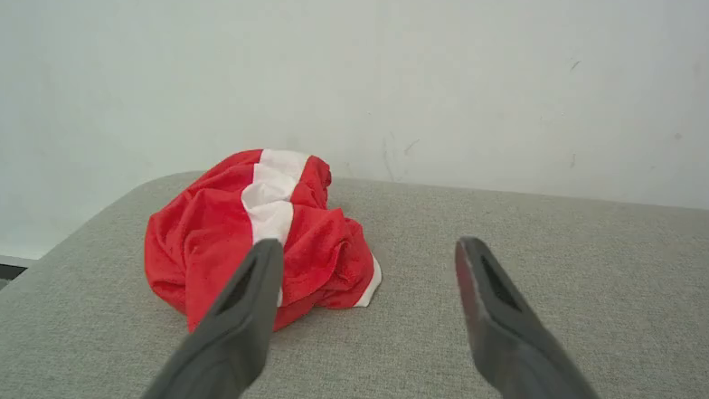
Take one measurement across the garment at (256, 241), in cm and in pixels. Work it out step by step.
Real size ≈ 13.6 cm
Opposite edges: (146, 272), (345, 217)
Size in pixels = √((345 − 146)² + (272 − 217)²) = 206 px
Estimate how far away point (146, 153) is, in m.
0.73
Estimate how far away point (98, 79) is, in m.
0.68
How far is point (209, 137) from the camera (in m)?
0.70
